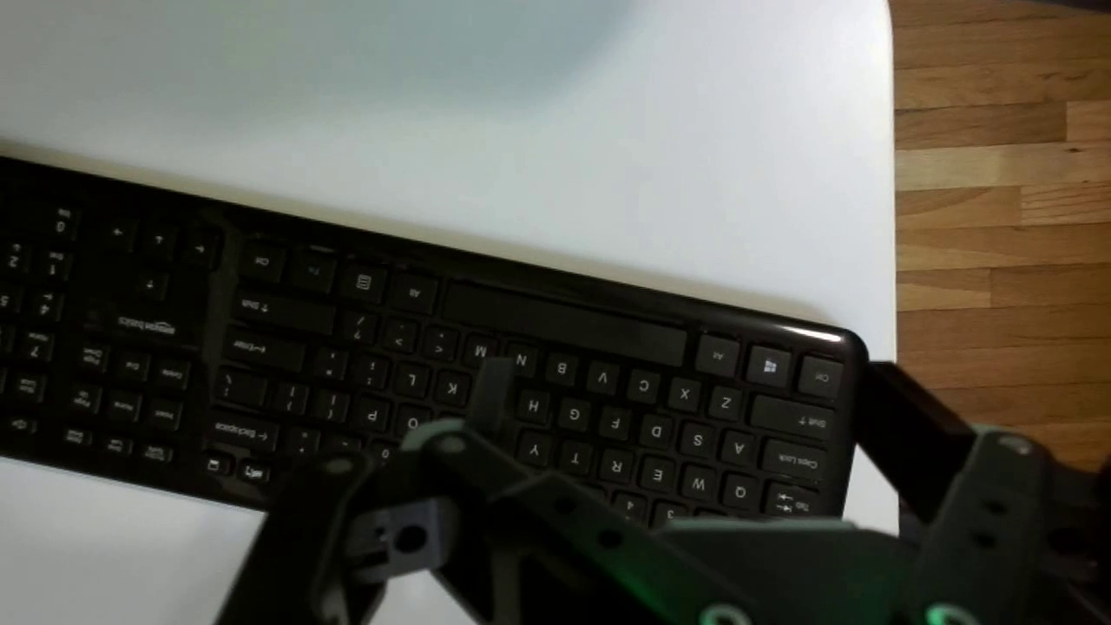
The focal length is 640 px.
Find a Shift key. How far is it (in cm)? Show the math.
Location: (256, 306)
Endpoints: (234, 303), (334, 321)
Size in pixels = √((334 − 234)² + (321 − 303)²) = 102 px
True size ≈ 4.7 cm
Distance from the camera = focal length × true size ÷ size in pixels = 640 × 4.7 ÷ 102 = 29.5 cm
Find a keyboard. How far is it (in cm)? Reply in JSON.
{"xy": [237, 339], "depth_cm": 29.5}
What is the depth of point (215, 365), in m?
0.297
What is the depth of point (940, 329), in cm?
98.8
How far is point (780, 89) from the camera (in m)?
0.300
